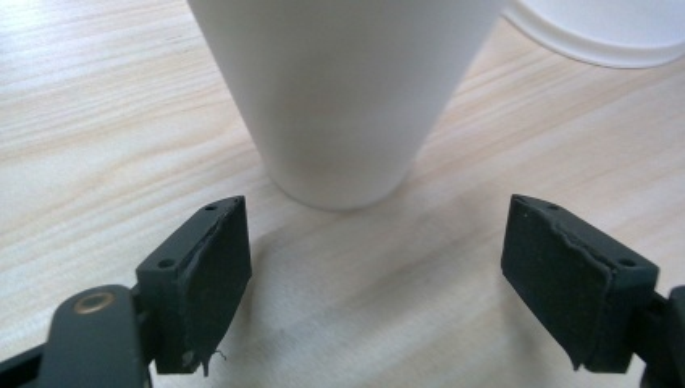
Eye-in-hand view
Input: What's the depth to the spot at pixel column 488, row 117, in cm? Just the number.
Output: 15.1
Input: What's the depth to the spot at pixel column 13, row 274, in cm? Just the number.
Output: 10.8
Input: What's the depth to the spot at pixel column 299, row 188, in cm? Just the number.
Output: 11.4
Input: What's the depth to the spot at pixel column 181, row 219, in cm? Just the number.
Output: 12.0
